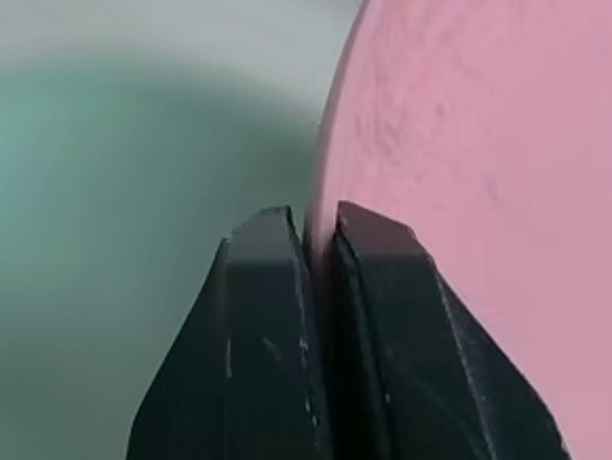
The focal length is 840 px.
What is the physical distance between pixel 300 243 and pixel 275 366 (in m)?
0.03

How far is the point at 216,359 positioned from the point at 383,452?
0.01 meters

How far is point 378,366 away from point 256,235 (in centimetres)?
2.1

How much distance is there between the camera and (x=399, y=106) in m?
0.12

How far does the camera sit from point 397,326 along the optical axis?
74 millimetres

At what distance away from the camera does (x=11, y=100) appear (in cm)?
28.0

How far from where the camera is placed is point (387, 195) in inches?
4.76

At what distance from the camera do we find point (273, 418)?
6.6 centimetres

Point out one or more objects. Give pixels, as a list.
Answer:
- green plate (53,264)

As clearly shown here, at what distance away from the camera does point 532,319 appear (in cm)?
13.3

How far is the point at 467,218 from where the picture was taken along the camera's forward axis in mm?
130

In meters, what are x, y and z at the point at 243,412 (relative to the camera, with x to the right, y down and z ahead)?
(-0.005, 0.014, 0.066)

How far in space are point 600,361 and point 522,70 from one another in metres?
0.05

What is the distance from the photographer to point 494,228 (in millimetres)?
132

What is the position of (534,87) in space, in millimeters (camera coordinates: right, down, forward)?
(38, -24, 142)
